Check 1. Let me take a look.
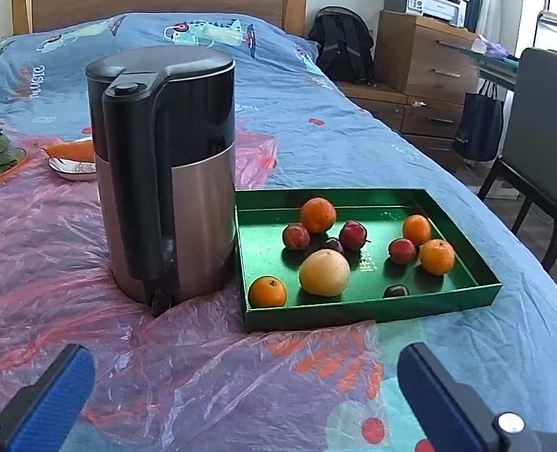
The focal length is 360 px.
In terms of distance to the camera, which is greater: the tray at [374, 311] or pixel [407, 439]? the tray at [374, 311]
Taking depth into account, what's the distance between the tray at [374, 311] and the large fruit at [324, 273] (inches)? 2.5 inches
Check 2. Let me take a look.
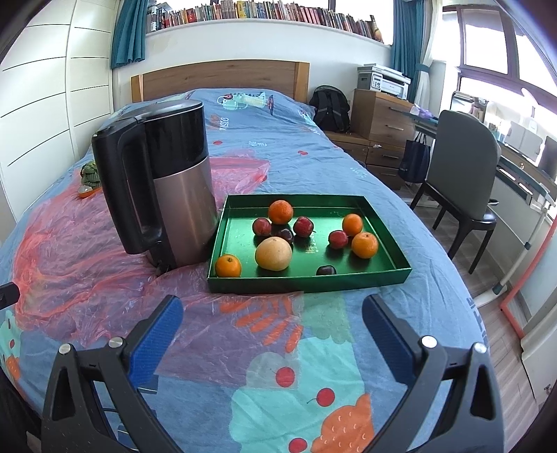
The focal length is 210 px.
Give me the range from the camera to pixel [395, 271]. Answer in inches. 10.6 inches
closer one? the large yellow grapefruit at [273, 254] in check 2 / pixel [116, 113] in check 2 the large yellow grapefruit at [273, 254] in check 2
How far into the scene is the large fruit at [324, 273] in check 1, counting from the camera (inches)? 14.1 inches
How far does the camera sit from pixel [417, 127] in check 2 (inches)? 43.4 inches
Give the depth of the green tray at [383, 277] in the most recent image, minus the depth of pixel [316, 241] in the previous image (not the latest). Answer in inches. -6.9 inches
